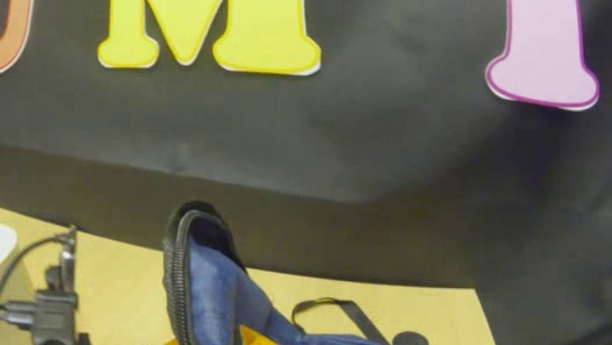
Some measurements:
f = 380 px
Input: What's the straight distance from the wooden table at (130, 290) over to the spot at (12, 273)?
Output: Approximately 225 mm
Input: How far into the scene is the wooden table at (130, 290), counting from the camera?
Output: Approximately 490 mm
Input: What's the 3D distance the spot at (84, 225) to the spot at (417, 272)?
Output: Approximately 607 mm
